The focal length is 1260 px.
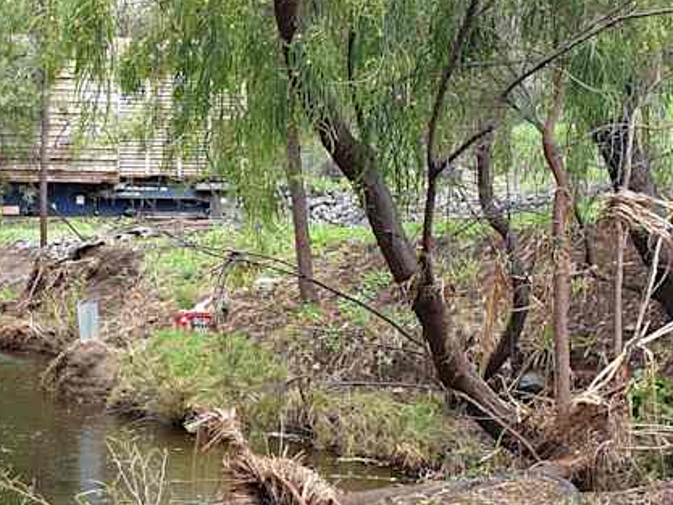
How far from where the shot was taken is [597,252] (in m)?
12.2

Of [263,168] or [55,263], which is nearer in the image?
[263,168]

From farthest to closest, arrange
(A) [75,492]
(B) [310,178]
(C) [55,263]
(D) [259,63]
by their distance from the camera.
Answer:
1. (C) [55,263]
2. (B) [310,178]
3. (A) [75,492]
4. (D) [259,63]

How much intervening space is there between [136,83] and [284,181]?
127 cm

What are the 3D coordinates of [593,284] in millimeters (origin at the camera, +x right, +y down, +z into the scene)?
(2206, 287, 11719)

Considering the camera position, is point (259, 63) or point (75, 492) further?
point (75, 492)

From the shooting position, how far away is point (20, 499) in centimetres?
946

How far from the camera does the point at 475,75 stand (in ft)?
27.5

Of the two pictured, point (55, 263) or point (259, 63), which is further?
point (55, 263)

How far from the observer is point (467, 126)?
8628 millimetres

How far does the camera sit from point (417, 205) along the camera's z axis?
9.09 meters

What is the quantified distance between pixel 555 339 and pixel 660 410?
782 mm

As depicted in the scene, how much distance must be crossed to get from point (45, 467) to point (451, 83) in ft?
16.8

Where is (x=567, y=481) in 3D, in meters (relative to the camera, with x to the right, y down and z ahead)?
(1.28, 1.30, 7.51)

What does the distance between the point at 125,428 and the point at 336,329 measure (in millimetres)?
2421

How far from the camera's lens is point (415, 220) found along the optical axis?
1014 centimetres

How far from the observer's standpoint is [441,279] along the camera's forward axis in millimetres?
9824

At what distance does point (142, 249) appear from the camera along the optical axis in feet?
66.6

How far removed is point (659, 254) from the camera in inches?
362

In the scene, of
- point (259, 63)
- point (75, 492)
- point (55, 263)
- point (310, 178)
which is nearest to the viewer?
point (259, 63)

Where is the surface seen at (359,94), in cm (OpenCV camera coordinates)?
(12, -94, 769)

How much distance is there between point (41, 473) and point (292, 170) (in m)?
3.80

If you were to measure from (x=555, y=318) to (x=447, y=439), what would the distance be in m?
2.27
